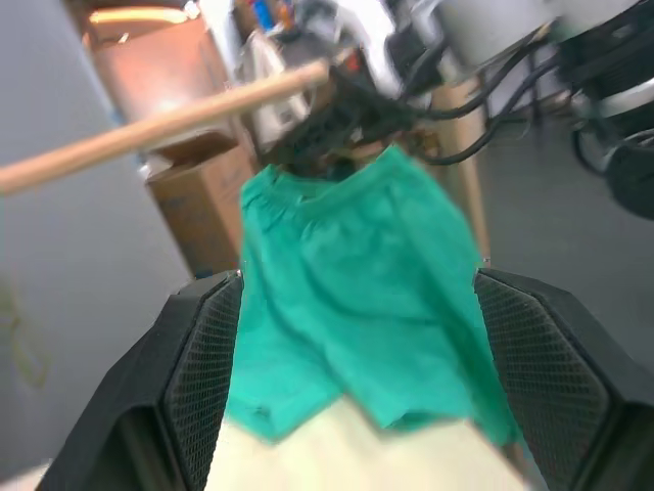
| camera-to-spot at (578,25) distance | 24.5 cm |
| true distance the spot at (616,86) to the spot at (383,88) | 14.9 cm |
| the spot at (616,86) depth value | 25.6 cm |
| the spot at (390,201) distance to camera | 39.1 cm |
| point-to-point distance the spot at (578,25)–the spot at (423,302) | 25.5 cm |
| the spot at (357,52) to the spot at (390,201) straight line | 14.8 cm |
